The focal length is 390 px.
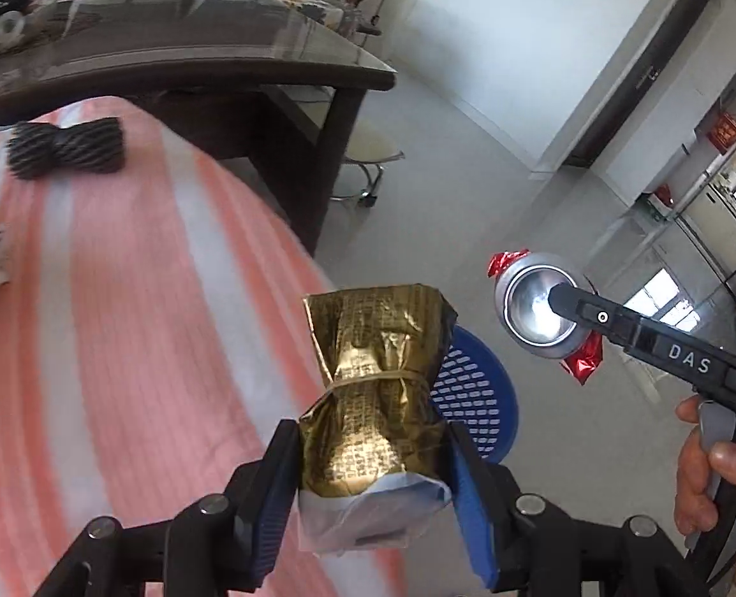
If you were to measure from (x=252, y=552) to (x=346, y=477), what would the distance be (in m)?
0.034

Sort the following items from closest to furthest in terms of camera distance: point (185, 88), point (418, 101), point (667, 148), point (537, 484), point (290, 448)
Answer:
point (290, 448)
point (185, 88)
point (537, 484)
point (418, 101)
point (667, 148)

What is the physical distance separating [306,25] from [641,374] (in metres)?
1.582

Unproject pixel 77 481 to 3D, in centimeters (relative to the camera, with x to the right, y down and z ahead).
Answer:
(-14.4, 8.7, 13.7)

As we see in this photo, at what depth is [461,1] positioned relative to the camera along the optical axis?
1.944 meters

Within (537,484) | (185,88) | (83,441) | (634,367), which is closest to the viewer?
(83,441)

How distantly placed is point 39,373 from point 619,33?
2371 millimetres

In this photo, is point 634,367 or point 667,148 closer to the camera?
point 634,367

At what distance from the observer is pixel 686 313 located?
191.1cm

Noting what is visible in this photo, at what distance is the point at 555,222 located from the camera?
5.617ft

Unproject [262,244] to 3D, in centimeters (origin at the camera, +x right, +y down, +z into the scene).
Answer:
(-7.4, -3.8, 26.9)

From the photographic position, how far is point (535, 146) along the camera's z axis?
198.5cm

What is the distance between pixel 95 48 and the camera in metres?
0.374

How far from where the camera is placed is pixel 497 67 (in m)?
1.971

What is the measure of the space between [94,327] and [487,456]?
0.503 m

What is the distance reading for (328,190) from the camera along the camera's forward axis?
79.9cm

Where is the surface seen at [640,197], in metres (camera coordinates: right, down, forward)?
(2.557, -1.006, 2.953)

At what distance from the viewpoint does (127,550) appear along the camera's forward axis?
0.057 metres

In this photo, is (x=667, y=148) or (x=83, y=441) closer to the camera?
(x=83, y=441)

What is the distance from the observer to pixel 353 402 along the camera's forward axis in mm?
107

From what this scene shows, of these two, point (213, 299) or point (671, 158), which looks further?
point (671, 158)

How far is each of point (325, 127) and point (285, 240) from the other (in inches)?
19.48

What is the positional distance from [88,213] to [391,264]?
2.790ft
